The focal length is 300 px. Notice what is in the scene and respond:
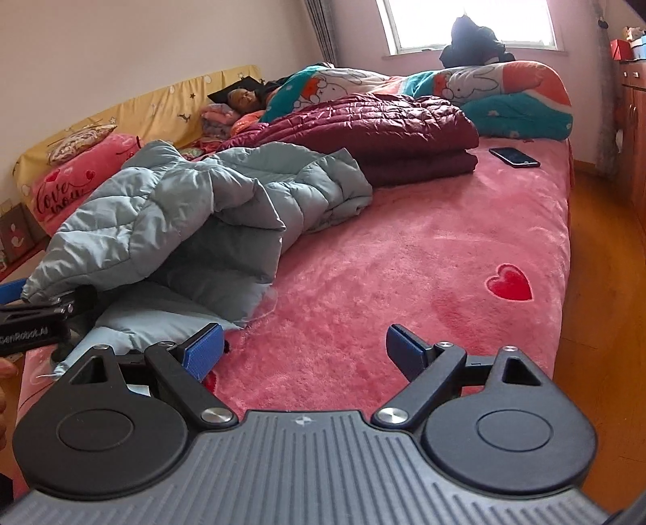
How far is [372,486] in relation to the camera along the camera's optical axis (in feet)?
0.135

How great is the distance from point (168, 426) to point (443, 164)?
0.544 metres

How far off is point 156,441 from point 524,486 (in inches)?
2.82

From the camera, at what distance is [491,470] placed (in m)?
0.040

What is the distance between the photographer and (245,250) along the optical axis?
31.2cm

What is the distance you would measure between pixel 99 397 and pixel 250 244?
0.874 ft

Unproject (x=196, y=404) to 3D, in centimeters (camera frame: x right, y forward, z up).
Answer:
(-3.2, 6.3, -3.2)

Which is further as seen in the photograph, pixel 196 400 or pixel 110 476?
pixel 196 400

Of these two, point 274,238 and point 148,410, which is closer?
point 148,410

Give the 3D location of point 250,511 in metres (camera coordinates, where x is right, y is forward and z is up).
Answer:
(-0.012, 0.035, -0.037)

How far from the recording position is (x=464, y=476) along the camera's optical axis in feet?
0.131

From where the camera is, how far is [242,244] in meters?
0.313

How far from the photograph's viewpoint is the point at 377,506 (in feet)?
0.121

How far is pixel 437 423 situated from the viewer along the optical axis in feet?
0.183

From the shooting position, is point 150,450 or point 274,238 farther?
point 274,238

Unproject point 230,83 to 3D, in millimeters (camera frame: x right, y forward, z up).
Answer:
(-766, 1940, 1556)

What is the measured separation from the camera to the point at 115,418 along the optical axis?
49 mm

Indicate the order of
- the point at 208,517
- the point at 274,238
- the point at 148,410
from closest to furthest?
the point at 208,517 → the point at 148,410 → the point at 274,238

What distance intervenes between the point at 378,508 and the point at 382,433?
0.77 inches

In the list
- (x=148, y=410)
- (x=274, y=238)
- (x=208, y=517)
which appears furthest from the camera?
(x=274, y=238)

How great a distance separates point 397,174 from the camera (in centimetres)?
47.8

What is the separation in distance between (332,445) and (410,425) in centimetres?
2.0
